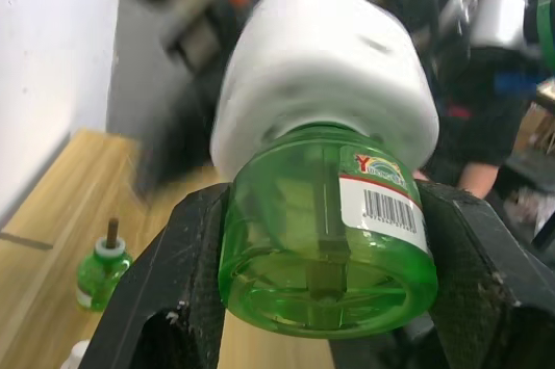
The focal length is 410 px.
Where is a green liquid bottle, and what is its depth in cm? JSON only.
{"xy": [328, 249], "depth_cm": 6.3}
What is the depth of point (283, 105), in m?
0.092
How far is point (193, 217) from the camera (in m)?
0.077
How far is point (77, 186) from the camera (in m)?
0.428
